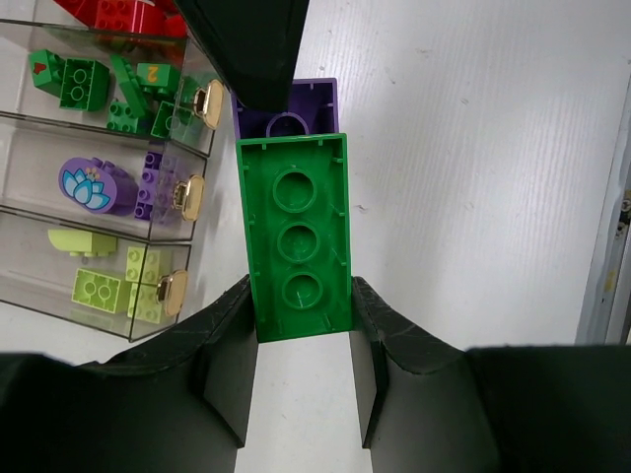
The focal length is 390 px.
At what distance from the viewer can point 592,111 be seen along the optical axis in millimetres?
294

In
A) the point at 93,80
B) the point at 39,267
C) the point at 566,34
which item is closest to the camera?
the point at 566,34

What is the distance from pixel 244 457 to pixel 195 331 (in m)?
0.31

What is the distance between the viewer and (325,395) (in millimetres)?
331

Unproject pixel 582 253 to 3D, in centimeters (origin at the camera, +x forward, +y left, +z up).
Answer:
(29.4, -20.3, -0.9)

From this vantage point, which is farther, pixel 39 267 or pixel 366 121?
pixel 39 267

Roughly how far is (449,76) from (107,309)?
1.177ft

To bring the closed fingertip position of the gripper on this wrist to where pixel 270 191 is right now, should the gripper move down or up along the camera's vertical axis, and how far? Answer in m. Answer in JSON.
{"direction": "up", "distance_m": 0.032}

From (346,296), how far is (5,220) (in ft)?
1.43

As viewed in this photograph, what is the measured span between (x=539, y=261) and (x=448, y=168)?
10.2cm

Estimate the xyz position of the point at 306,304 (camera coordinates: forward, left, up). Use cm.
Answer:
(12.2, 0.4, -2.0)

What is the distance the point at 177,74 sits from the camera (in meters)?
0.34

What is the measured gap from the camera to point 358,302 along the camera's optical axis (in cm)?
11.4

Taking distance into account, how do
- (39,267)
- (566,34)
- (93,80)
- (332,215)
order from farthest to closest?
(39,267)
(93,80)
(566,34)
(332,215)

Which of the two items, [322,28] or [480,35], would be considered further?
[322,28]

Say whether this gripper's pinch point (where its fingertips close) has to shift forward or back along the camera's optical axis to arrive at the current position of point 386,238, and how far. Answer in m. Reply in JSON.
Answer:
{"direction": "forward", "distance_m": 0.174}

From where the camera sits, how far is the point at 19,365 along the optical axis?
0.04m

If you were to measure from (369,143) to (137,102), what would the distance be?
198 millimetres

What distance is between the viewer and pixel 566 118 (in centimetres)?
29.7

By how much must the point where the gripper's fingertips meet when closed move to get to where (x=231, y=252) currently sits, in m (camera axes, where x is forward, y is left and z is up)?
(0.200, 0.073, 0.006)

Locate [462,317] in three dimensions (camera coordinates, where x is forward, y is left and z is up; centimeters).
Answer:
(31.1, -11.7, -6.1)

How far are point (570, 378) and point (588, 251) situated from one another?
1.055 feet

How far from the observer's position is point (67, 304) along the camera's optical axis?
1.250 feet

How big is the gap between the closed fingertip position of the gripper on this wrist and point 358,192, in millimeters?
192

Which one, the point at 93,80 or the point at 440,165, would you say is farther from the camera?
the point at 93,80

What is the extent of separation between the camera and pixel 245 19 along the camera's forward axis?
0.09 m

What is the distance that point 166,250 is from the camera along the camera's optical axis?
1.043ft
